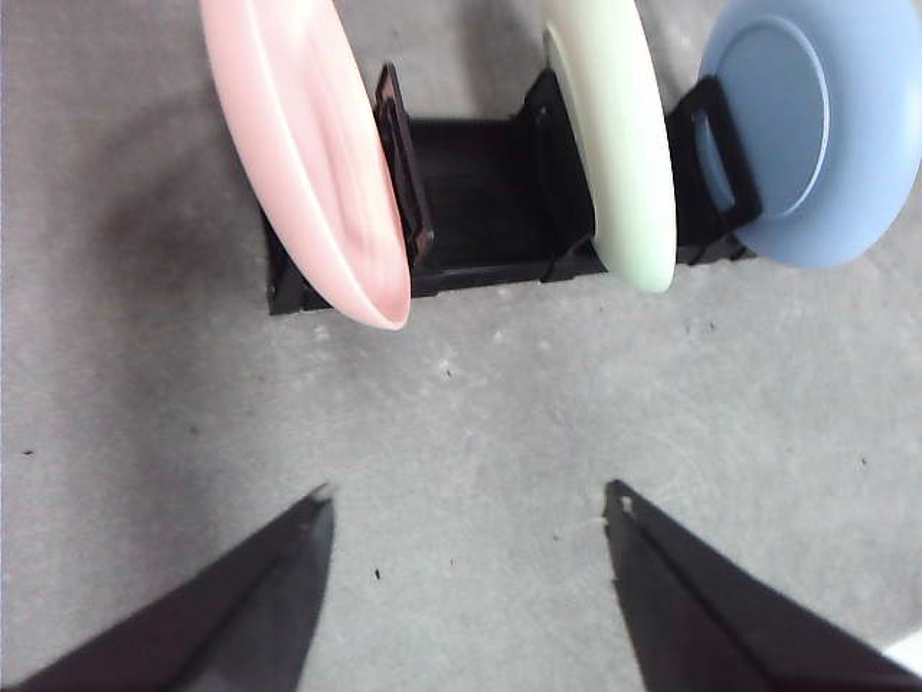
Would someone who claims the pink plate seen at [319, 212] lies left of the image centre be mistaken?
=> No
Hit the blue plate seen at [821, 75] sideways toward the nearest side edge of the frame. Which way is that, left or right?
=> Right
